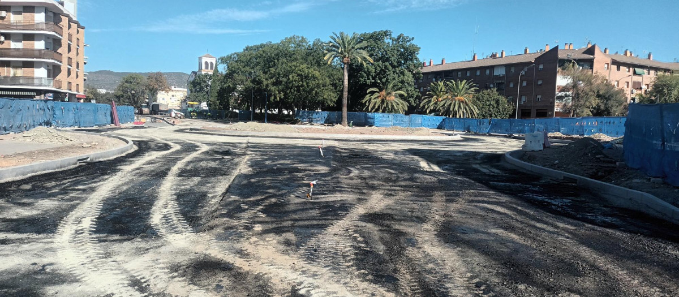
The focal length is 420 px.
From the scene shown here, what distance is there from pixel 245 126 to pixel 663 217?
3055cm

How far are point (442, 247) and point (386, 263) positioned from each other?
1017 mm

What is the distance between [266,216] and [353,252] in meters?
2.15

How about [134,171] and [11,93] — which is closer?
[134,171]

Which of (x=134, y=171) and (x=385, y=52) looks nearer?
(x=134, y=171)

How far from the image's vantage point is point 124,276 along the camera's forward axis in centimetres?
420

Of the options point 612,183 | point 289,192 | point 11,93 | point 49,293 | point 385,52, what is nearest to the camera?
point 49,293

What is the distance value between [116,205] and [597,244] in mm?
7497

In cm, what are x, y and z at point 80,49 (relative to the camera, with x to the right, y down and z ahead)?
(-4136, -1579, 6756)

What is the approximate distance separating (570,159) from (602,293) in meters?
11.0

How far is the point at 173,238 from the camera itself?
548 centimetres

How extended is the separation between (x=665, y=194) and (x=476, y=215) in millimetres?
4712

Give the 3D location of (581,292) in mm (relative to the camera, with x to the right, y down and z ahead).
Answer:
(2304, 1366, 4027)

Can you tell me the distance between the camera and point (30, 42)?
4944cm

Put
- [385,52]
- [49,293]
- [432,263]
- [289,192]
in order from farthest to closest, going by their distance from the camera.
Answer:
[385,52]
[289,192]
[432,263]
[49,293]

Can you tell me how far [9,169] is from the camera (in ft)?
32.0

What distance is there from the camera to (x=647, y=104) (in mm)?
11141

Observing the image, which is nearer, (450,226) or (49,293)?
(49,293)

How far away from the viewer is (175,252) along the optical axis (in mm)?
4926

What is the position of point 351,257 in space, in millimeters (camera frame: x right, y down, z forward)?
(132, 1246, 4836)

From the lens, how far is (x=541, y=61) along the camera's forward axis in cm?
6938

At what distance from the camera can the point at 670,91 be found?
62312 mm

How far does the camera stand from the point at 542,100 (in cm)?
6944
